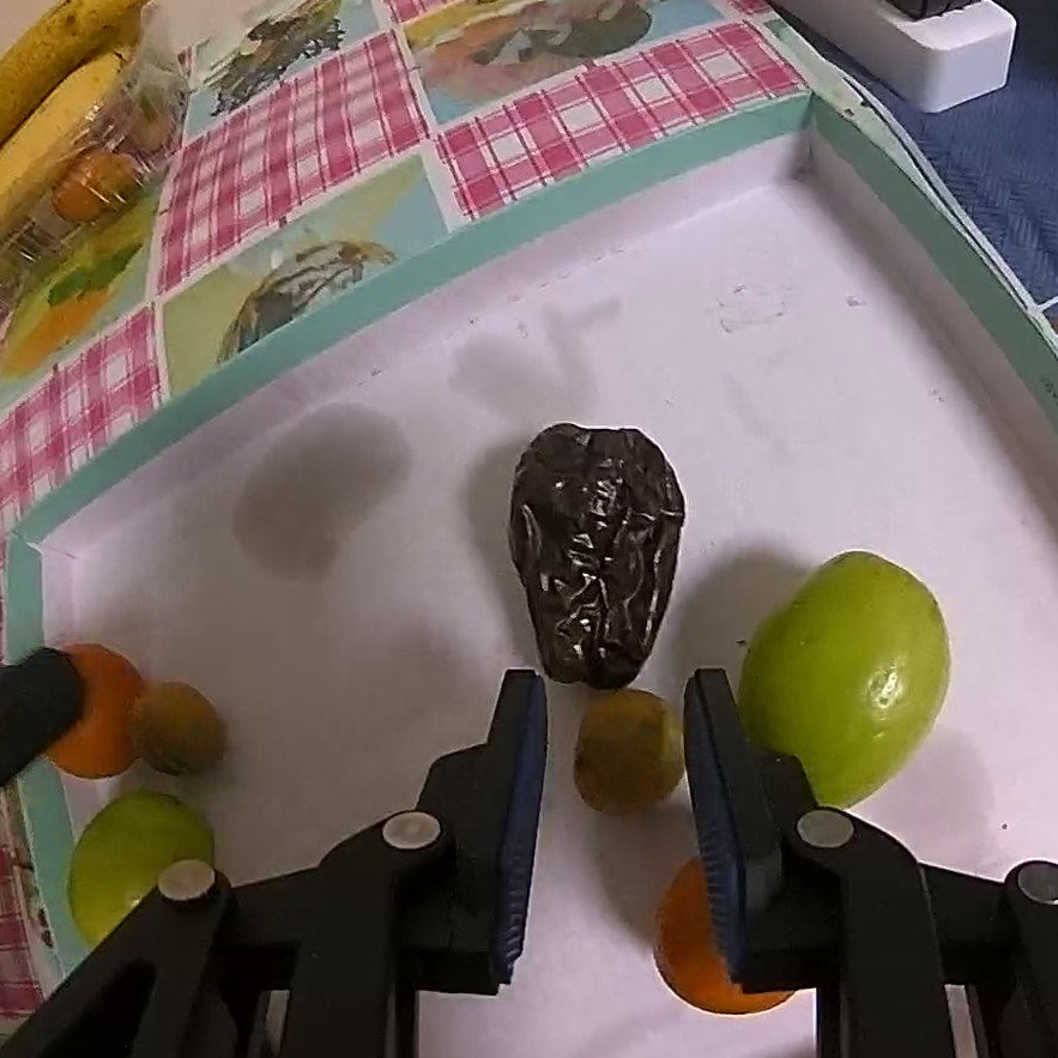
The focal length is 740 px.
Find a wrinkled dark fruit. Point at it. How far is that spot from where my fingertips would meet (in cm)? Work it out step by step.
Where the fingertips would meet: at (613, 706), depth ≈ 12.9 cm
Wrinkled dark fruit: at (594, 494), depth ≈ 14.1 cm
Forward = object depth − fingertip depth = 14.1 − 12.9 = 1.2 cm
Right of the fingertips ≈ -0.4 cm
Down from the fingertips ≈ -3.8 cm
Distance = √(forward² + right² + down²) = √(1.2² + (-0.4)² + (-3.8)²) = 4.0 cm
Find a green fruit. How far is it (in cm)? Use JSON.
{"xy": [847, 672], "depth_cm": 11.7}
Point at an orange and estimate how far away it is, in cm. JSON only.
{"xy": [687, 954], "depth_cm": 11.0}
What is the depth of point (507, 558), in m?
0.17
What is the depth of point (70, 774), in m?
0.17
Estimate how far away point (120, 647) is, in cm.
19.0
